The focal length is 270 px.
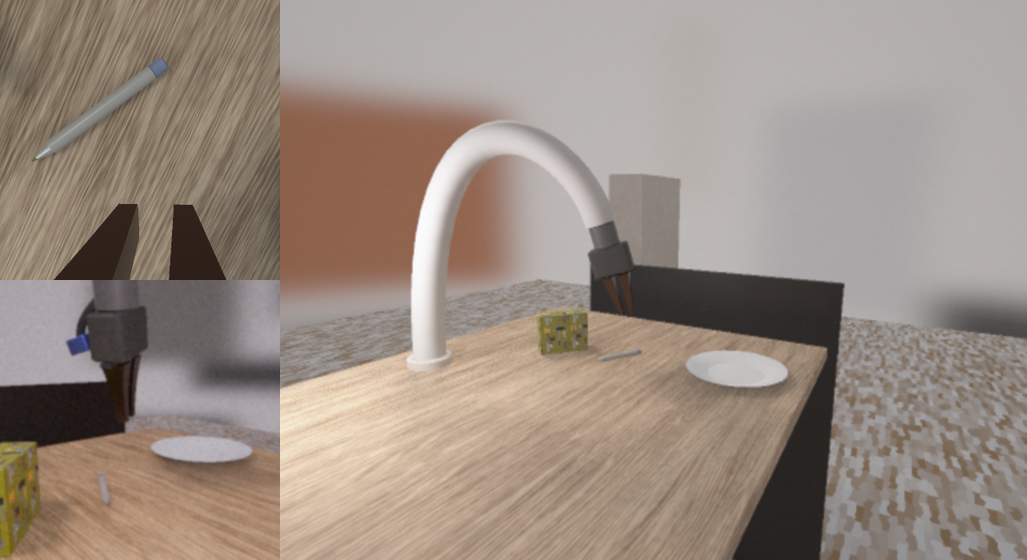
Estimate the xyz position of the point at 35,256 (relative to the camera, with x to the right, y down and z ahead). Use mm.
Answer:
(-80, 91, 229)

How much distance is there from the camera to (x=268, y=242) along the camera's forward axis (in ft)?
0.838

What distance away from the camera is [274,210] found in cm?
24.8

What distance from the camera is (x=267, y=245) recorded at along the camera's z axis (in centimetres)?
25.6

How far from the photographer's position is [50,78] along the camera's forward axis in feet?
0.656

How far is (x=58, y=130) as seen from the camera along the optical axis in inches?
8.21

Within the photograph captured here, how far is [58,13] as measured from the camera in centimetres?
19.1

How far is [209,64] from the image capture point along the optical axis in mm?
210

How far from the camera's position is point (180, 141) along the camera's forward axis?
8.72 inches

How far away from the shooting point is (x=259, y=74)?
21.6cm
